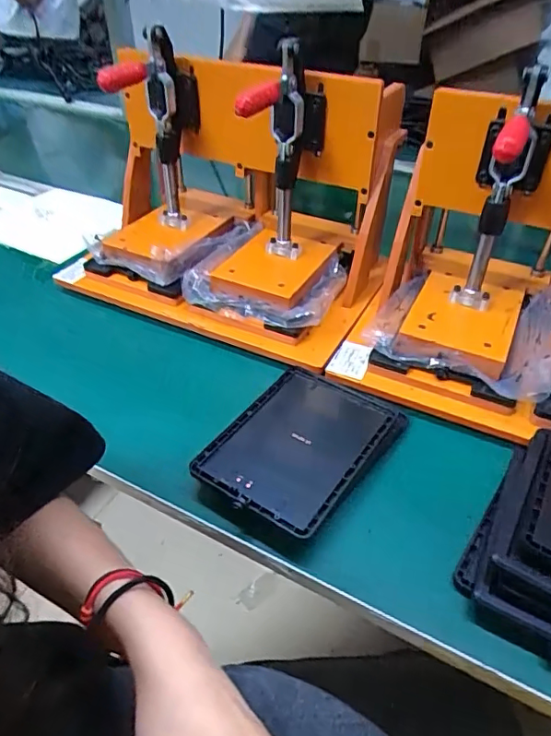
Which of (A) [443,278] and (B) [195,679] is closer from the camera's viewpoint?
(B) [195,679]

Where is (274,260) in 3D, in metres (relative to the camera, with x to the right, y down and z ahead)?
(-0.002, -0.126, 0.619)

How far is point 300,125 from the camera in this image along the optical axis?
554mm

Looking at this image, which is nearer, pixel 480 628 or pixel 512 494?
pixel 480 628

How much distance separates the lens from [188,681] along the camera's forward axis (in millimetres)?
258

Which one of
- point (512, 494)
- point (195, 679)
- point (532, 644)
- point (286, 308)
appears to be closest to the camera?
point (195, 679)

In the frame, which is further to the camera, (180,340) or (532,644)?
(180,340)

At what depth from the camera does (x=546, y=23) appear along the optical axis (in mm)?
1935

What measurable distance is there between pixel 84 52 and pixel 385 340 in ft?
4.874

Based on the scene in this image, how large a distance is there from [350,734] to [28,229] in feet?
2.657

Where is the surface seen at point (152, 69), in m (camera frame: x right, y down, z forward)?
(-0.133, -0.321, 0.568)

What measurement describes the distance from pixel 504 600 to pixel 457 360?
0.723 feet

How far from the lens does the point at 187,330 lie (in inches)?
24.25

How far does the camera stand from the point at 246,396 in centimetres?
60.0

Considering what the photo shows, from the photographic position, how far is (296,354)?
0.563 metres

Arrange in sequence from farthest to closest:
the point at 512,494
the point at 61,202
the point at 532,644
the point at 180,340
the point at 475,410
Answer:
1. the point at 61,202
2. the point at 180,340
3. the point at 475,410
4. the point at 512,494
5. the point at 532,644

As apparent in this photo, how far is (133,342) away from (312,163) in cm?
30.5

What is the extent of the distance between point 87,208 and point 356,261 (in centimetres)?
47.8

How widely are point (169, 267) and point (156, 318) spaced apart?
6.4 cm

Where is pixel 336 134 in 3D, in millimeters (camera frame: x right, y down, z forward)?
(70, -266, 601)

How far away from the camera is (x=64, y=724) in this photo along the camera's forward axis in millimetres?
357

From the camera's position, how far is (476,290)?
54.5cm

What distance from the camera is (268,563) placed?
1.361 ft
